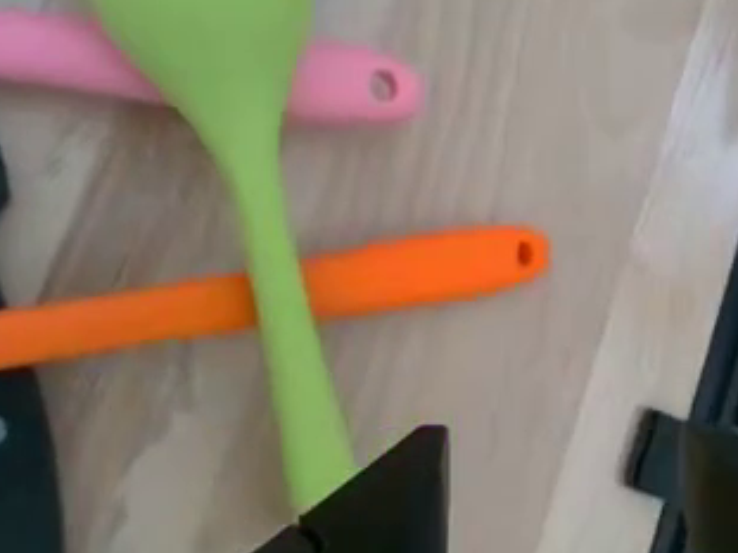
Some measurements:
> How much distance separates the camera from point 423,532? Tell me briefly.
3.2 inches from the camera.
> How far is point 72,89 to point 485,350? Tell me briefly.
They're about 4.4 inches apart.
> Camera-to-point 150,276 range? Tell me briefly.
It's about 6.6 inches away.
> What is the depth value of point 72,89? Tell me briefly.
Estimated at 6.1 inches.
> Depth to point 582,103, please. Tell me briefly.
Estimated at 8.4 inches.
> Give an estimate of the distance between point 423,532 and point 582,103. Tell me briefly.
Approximately 6.3 inches.
